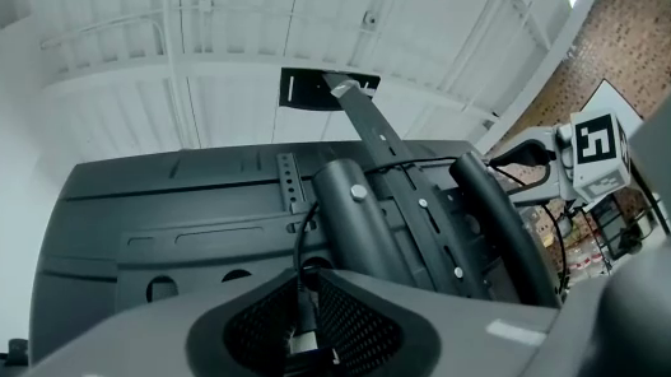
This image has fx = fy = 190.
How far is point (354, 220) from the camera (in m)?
0.139
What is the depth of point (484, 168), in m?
0.211
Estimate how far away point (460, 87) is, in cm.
193.3
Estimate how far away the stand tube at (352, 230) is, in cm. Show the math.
Real size: about 4.9 cm
Opposite edges: (328, 243), (383, 216)
Size in pixels = sqrt((383 - 328)^2 + (243 - 216)^2) = 61 px
Depth = focal length * real size / size in pixels = 190 * 4.9 / 61 = 15.3 cm
